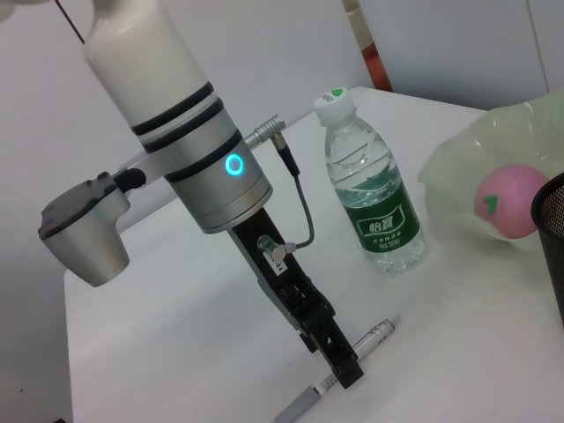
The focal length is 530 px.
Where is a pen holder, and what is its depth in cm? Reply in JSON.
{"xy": [547, 211], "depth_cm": 35.4}
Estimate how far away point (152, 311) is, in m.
0.648
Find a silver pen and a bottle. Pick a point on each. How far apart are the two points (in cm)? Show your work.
Silver pen: at (382, 330), depth ≈ 44.4 cm
Bottle: at (365, 175), depth ≈ 45.9 cm
Difference across the image ≈ 13.1 cm
Depth difference = 45.9 - 44.4 = 1.5 cm
Total distance = √(difference across the image² + depth difference²) = √(13.1² + 1.5²) = 13.2 cm
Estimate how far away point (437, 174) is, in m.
0.526
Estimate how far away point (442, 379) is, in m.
0.392
